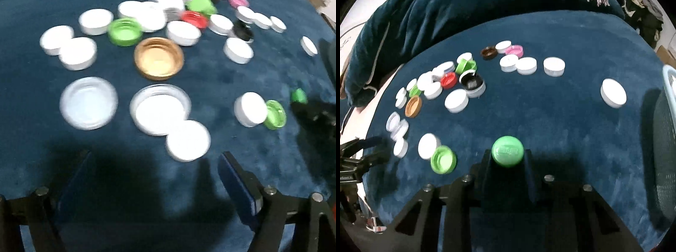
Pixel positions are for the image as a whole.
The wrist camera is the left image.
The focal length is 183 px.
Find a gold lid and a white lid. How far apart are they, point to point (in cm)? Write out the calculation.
Gold lid: pixel (159, 58), depth ≈ 15.7 cm
White lid: pixel (188, 140), depth ≈ 12.8 cm
Offset across the image ≈ 7.0 cm
Depth offset = 15.7 − 12.8 = 2.9 cm
Total distance = √(offset across the image² + depth offset²) = √(7.0² + 2.9²) = 7.6 cm
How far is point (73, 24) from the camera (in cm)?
16.6
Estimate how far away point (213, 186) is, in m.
0.13
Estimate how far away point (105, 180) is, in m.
0.12
